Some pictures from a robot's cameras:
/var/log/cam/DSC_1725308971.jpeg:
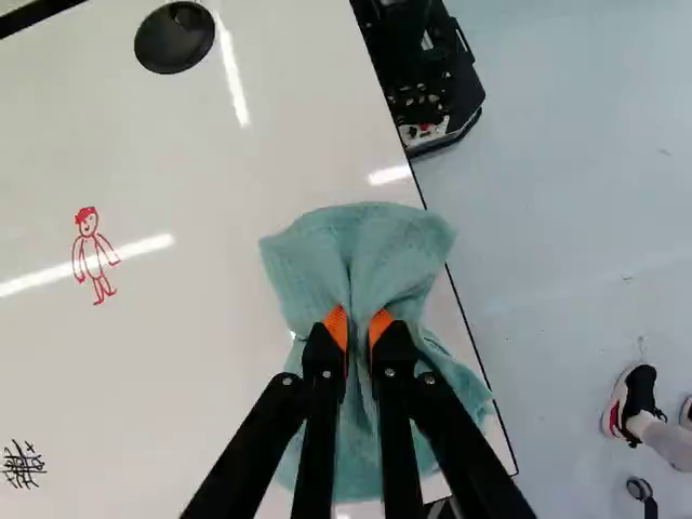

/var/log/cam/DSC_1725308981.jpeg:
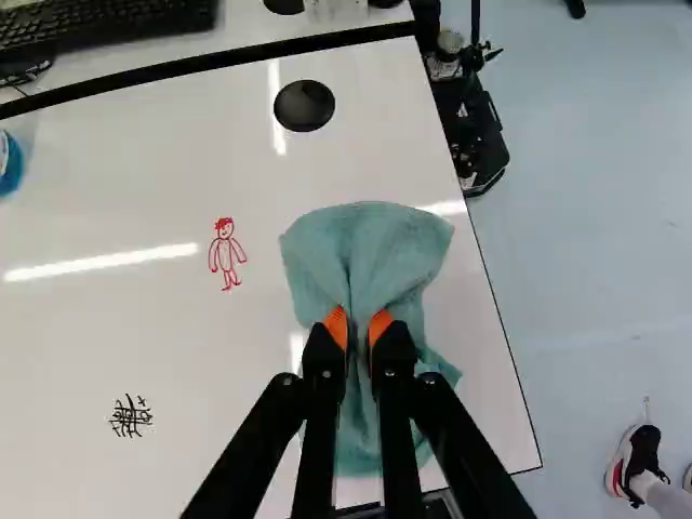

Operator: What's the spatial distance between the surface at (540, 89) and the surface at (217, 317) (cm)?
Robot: I'd say 176.1 cm.
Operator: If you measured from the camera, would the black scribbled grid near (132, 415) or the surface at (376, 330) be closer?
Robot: The surface at (376, 330) is in front.
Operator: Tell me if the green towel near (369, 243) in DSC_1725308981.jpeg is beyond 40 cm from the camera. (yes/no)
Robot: No
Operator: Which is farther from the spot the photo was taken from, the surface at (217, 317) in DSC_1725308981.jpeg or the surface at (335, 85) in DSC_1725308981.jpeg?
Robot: The farther one is the surface at (335, 85) in DSC_1725308981.jpeg.
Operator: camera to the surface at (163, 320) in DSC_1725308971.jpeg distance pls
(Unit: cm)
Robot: 23.4 cm.
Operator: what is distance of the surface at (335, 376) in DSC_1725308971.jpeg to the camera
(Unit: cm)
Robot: 12.4 cm, roughly.
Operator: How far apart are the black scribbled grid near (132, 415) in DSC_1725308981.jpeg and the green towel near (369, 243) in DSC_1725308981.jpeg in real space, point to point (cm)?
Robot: Somewhere around 33.8 cm.
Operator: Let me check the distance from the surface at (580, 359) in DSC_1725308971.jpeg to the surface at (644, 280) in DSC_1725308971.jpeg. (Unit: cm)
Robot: Straight line: 41.7 cm.
